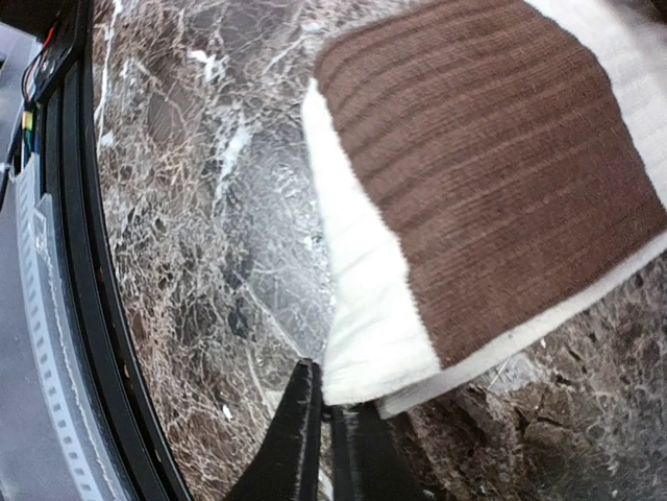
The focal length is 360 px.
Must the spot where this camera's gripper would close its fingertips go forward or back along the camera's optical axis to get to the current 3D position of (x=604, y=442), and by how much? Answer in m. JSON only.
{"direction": "back", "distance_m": 0.017}

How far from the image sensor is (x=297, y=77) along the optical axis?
0.11 m

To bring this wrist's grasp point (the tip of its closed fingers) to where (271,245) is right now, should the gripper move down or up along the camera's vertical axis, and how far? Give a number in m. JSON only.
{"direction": "up", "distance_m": 0.032}

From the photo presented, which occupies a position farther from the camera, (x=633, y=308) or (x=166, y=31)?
(x=166, y=31)

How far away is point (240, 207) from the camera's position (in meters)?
0.11

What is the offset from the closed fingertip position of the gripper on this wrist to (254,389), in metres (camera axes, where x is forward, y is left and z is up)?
(0.028, 0.023, -0.015)

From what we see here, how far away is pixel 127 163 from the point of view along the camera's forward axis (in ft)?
0.48

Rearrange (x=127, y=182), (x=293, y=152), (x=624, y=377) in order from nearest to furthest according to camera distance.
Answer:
1. (x=624, y=377)
2. (x=293, y=152)
3. (x=127, y=182)

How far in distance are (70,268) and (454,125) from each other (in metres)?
0.20

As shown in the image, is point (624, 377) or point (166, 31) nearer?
point (624, 377)

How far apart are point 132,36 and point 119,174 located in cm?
8.9

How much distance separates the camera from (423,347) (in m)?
0.07

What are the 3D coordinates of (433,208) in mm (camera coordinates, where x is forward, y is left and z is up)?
(72, -23, 9)

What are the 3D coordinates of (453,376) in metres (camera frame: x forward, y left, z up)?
(0.080, -0.032, -0.031)

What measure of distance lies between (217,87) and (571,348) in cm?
14.4

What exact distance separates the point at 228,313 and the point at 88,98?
0.17 metres

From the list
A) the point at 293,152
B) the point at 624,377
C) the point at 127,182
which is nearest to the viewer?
the point at 624,377

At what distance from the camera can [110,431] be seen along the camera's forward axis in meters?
0.15

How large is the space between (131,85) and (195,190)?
0.283 ft

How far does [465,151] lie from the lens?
7.0cm

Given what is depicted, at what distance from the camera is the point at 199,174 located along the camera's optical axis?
124mm

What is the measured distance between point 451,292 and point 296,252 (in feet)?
0.16

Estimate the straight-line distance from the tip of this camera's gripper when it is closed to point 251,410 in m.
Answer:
0.04

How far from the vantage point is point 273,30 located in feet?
0.38

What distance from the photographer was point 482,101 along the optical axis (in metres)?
0.07

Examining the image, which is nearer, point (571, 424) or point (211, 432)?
point (571, 424)

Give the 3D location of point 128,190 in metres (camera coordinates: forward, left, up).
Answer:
(0.143, 0.088, 0.027)
